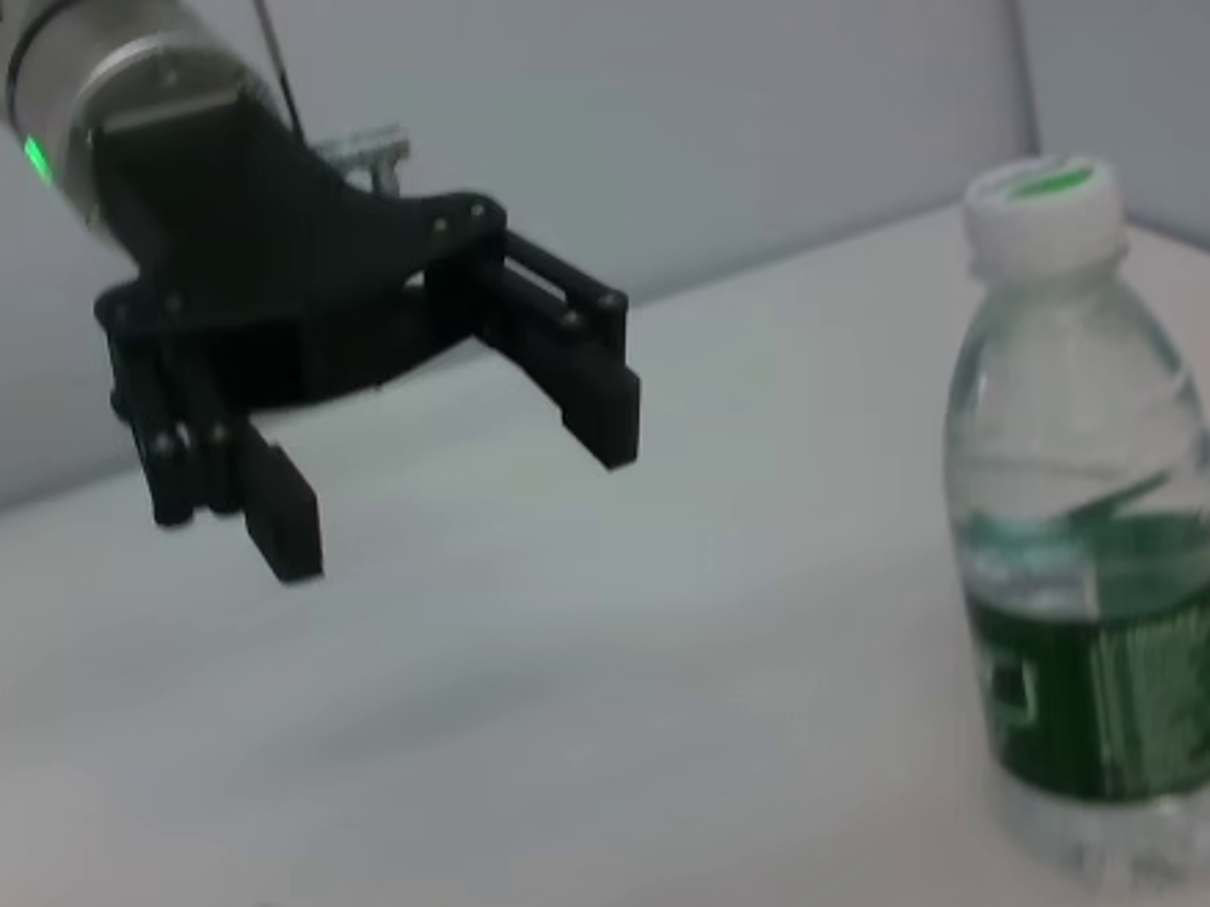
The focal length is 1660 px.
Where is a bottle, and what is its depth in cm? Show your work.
Pixel: (1081, 621)
Opposite edges: (1030, 161), (1146, 886)
Size in the image = √((1146 − 1030)² + (886 − 161)²) = 734 px
Physical size ≈ 18.0 cm
Depth = focal length × physical size ÷ size in the image = 1660 × 18.0 ÷ 734 = 40.7 cm
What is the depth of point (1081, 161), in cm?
37.0
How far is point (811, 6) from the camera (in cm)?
83.7
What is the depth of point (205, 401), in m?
0.325
